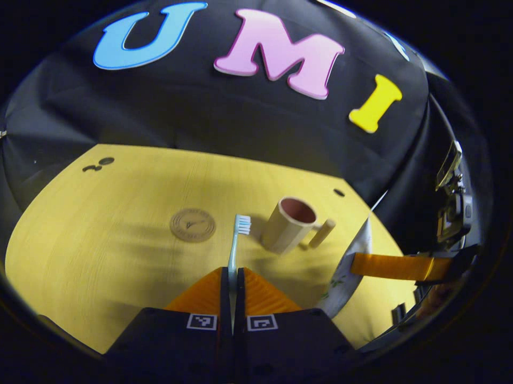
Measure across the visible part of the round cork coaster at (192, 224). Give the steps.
Actual size ≈ 9.5 cm
Edges: (169, 225), (215, 225)
Size in pixels = 215 − 169 = 46 px
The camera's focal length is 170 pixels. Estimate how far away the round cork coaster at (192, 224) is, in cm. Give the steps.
Depth = focal length × actual size / size in pixels = 170 × 9.5 / 46 = 35.1 cm
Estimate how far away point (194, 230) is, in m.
0.33
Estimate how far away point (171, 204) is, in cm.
37.4
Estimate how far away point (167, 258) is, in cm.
26.0
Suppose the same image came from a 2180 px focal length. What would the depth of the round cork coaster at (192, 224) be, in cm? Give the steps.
Depth = focal length × actual size / size in pixels = 2180 × 9.5 / 46 = 450.2 cm
